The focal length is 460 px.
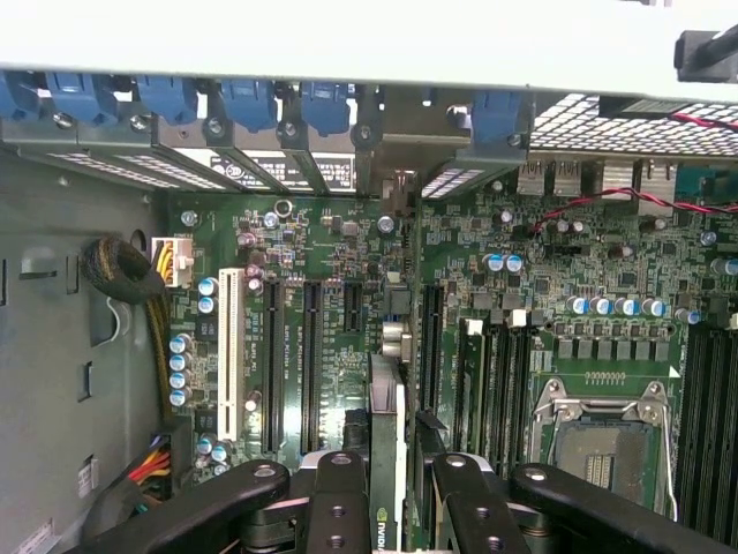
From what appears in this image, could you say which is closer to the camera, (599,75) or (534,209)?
(599,75)

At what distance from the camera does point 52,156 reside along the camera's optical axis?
136 millimetres

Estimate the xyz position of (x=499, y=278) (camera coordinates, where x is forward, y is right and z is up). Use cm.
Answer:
(23.7, 6.9, 0.2)

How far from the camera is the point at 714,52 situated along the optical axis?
0.082 metres

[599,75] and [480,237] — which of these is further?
[480,237]

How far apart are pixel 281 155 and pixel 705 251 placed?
229 mm

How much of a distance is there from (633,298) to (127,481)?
259mm

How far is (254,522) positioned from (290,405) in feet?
0.490

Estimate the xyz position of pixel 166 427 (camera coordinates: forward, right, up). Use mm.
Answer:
(225, -100, -72)

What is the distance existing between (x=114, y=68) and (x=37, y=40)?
0.013 m

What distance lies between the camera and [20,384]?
0.143 metres

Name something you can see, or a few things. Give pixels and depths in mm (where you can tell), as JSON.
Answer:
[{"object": "gpu", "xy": [386, 398]}, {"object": "motherboard", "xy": [336, 242], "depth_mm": 234}]

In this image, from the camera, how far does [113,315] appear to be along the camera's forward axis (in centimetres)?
19.5

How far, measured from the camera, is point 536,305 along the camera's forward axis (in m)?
0.238

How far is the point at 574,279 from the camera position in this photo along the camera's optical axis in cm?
23.7

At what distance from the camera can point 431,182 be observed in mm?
168

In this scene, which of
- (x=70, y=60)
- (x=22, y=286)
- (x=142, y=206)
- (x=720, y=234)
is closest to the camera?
(x=70, y=60)

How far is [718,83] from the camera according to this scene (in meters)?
0.085
